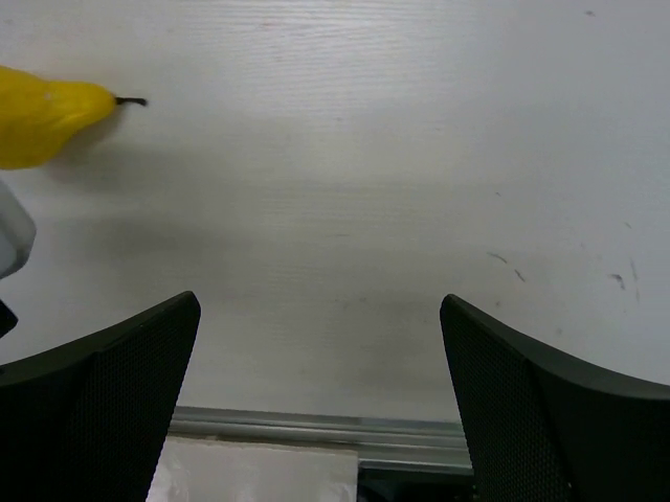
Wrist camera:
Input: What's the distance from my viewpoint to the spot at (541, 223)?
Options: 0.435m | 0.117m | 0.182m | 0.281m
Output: 0.281m
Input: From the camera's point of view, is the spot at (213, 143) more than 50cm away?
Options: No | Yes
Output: No
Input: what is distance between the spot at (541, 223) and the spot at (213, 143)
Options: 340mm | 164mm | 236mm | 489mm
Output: 236mm
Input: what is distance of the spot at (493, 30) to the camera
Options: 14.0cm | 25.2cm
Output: 25.2cm
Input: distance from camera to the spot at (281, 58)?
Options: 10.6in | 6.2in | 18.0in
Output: 10.6in
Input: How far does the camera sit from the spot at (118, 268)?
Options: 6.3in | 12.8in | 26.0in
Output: 12.8in
